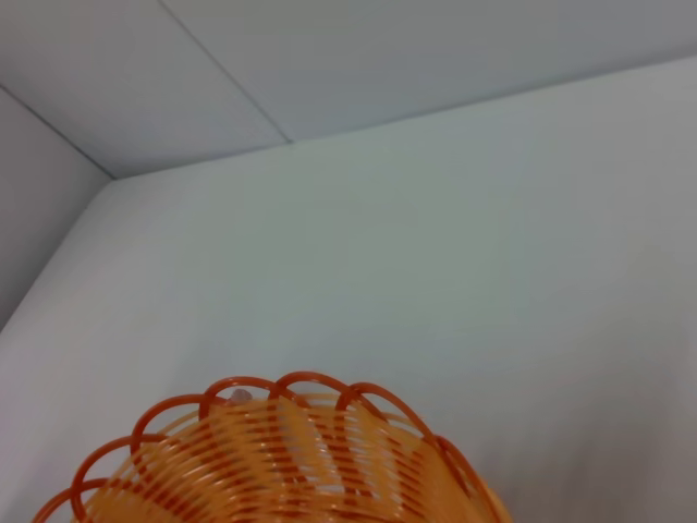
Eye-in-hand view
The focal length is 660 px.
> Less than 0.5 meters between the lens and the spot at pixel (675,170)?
yes
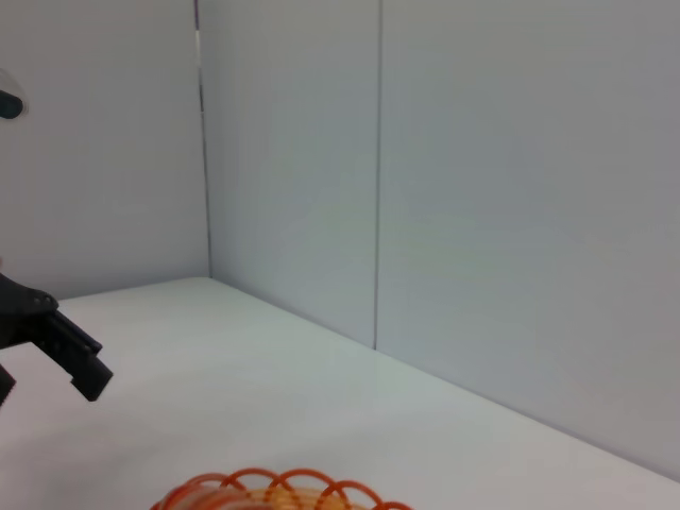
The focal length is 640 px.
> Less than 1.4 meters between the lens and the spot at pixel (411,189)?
yes
